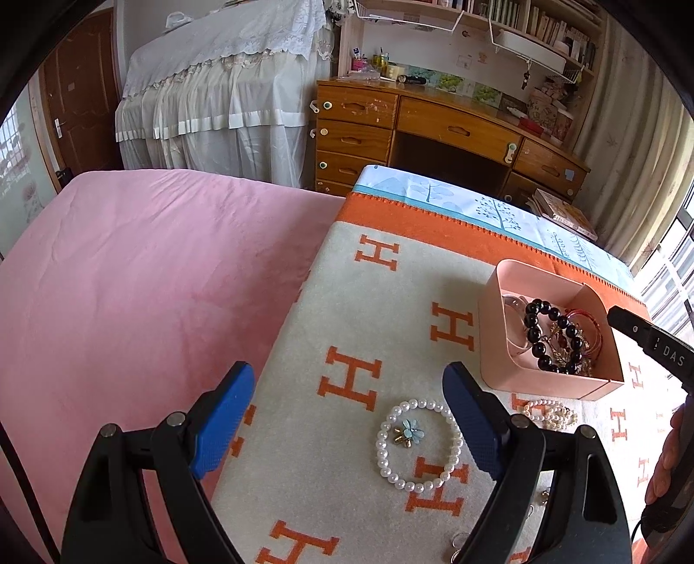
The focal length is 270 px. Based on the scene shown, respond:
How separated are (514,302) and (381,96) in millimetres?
945

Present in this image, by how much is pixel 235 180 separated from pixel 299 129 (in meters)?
0.634

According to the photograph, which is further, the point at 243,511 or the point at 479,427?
the point at 243,511

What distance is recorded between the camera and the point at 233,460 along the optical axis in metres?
0.159

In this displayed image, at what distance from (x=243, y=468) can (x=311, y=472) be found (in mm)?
51

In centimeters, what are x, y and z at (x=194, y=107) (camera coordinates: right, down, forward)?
(-73.0, -90.7, 90.1)

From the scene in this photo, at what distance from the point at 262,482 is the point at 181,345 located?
0.898 ft

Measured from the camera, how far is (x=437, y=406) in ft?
0.632

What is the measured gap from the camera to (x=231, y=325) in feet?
1.229

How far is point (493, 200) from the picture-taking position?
0.412 metres

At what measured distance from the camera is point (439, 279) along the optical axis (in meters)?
0.278

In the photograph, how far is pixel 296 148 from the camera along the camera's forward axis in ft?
3.635

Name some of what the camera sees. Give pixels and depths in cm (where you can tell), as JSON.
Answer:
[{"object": "pink tray", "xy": [498, 342], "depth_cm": 19.4}, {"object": "pearl necklace", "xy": [548, 414]}, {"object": "pink sheet", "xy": [129, 282], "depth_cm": 40.0}, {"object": "black bead bracelet", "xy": [538, 336]}, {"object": "orange-bordered blanket", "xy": [382, 321], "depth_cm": 24.2}, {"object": "blue flower charm", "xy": [410, 433], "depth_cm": 17.1}]

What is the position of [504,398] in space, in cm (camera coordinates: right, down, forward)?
(14.3, 9.4, 19.6)

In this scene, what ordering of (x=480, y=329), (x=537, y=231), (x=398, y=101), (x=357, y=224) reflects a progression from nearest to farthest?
(x=480, y=329), (x=357, y=224), (x=537, y=231), (x=398, y=101)

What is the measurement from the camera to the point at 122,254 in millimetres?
444

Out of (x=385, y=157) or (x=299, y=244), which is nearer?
(x=299, y=244)

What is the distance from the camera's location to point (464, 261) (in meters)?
0.299
